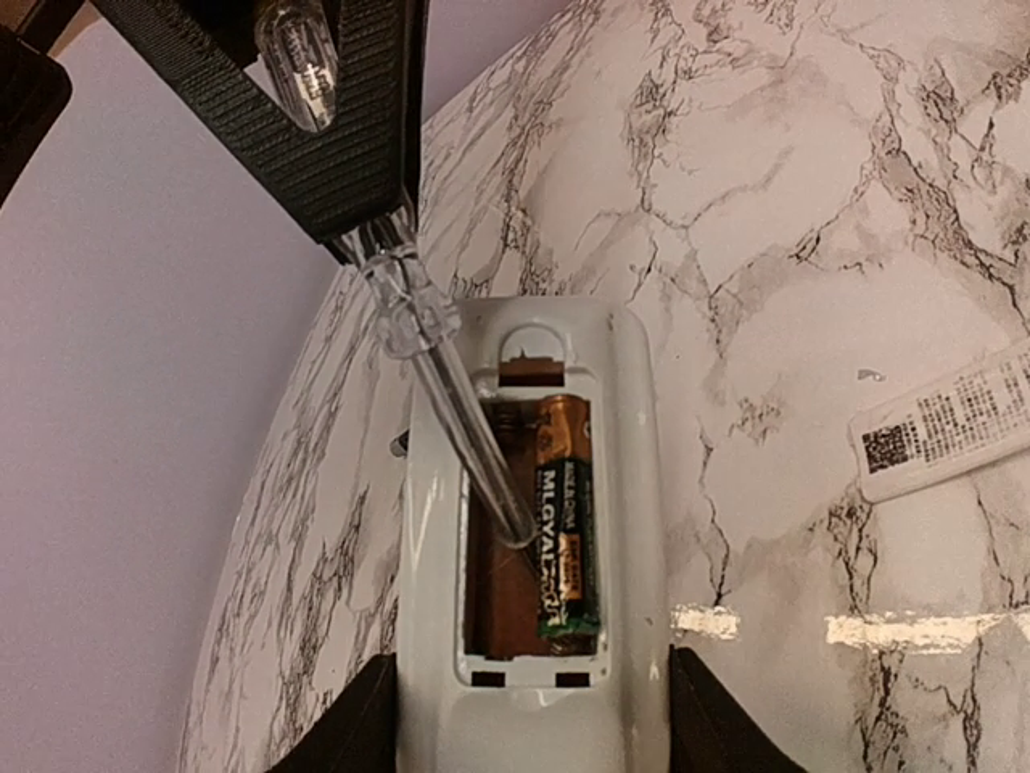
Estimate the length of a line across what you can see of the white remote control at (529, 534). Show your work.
True size ≈ 4.6 cm
Opposite edges: (401, 534), (662, 534)
Apparent size = 662 - 401 = 261 px
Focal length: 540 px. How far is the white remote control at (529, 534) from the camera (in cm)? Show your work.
Distance = focal length * true size / apparent size = 540 * 4.6 / 261 = 9.5 cm
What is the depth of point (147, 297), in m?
0.52
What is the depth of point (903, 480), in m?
0.10
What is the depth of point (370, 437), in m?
0.34
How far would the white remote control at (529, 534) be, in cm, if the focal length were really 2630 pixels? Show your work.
Distance = focal length * true size / apparent size = 2630 * 4.6 / 261 = 46.4 cm
